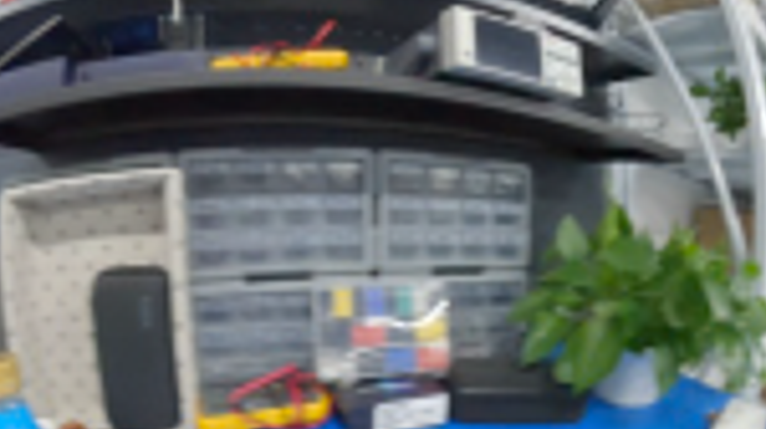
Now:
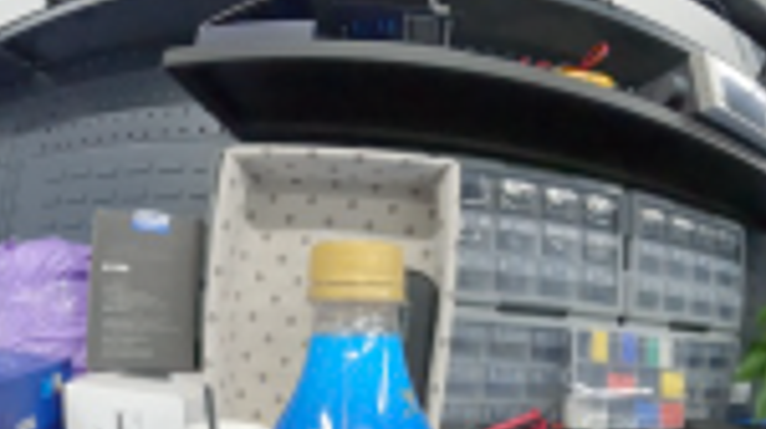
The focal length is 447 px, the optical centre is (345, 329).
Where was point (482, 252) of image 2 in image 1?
[223, 233]
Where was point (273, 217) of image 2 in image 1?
[49, 234]
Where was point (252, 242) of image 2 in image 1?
[37, 259]
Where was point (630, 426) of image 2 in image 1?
[385, 373]
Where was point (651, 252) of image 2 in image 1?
[404, 206]
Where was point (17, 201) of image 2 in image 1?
out of view
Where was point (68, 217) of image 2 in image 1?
out of view
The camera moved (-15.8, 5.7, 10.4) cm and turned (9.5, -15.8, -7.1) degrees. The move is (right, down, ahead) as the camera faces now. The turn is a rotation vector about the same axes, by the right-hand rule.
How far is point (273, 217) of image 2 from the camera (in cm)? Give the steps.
Match in image 1: (49, 234)
Lens distortion: too large to triangulate
Depth ≈ 52.8 cm
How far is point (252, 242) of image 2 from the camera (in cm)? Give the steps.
Match in image 1: (37, 259)
Lens distortion: too large to triangulate
Depth ≈ 53.2 cm
